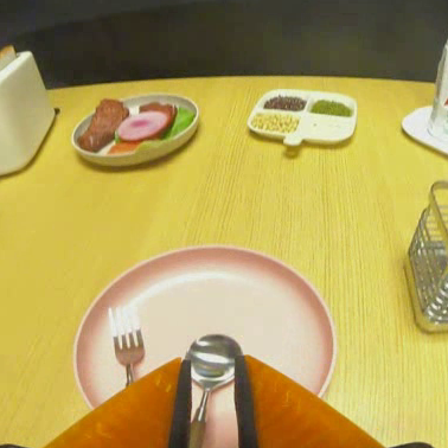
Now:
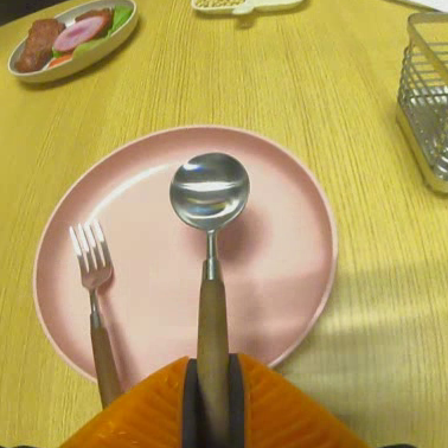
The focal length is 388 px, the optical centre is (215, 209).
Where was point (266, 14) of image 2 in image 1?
[311, 147]
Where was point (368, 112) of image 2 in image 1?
[381, 255]
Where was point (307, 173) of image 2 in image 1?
[320, 301]
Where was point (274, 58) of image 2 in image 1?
[311, 192]
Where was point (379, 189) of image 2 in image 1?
[376, 320]
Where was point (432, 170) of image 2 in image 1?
[422, 312]
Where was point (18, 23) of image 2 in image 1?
[84, 90]
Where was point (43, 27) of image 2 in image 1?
[109, 108]
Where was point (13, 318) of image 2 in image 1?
[38, 370]
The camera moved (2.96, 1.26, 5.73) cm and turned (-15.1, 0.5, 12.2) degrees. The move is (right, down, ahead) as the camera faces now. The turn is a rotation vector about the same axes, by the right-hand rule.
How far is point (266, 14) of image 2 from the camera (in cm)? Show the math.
Match in image 1: (311, 147)
Lens distortion: too large to triangulate
Depth ~ 41.8 cm
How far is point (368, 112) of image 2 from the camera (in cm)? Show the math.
Match in image 1: (381, 255)
Lens distortion: too large to triangulate
Depth ~ 28.9 cm
